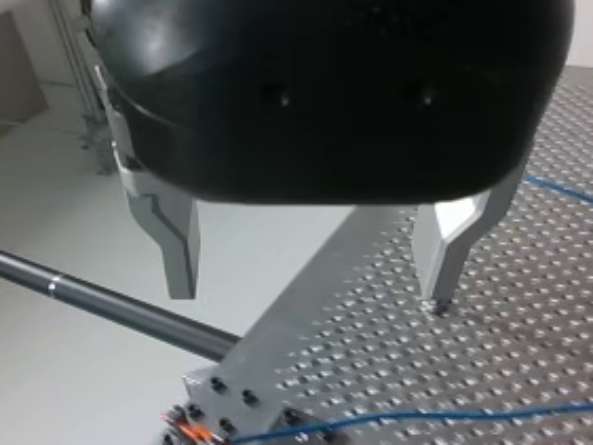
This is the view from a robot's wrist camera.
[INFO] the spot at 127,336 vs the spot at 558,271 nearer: The spot at 558,271
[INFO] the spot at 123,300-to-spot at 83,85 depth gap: 1.469 m
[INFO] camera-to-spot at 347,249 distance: 0.627 m
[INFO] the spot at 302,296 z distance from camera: 0.578 m
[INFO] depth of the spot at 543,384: 0.471 m
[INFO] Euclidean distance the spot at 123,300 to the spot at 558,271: 0.409 m
